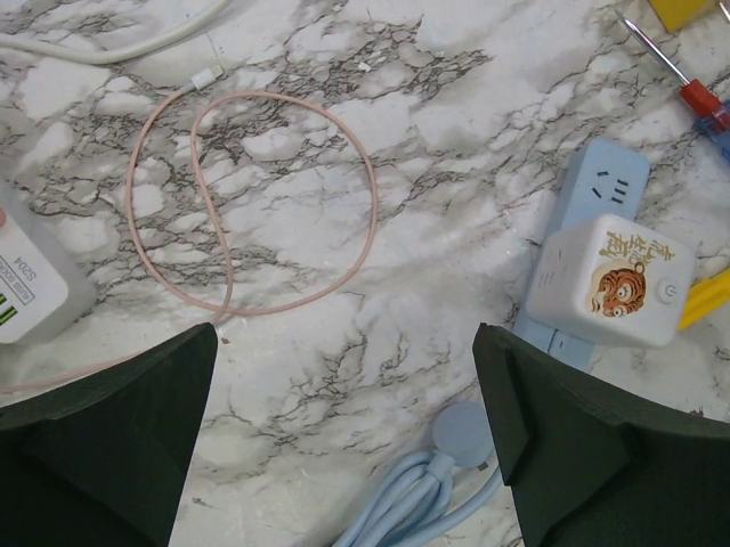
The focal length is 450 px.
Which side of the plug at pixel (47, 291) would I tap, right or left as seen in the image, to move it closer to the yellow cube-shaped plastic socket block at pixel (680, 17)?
Left
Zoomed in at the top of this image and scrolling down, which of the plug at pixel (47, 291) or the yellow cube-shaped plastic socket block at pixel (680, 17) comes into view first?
The yellow cube-shaped plastic socket block
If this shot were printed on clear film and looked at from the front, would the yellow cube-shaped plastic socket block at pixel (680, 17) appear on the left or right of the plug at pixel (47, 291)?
Right
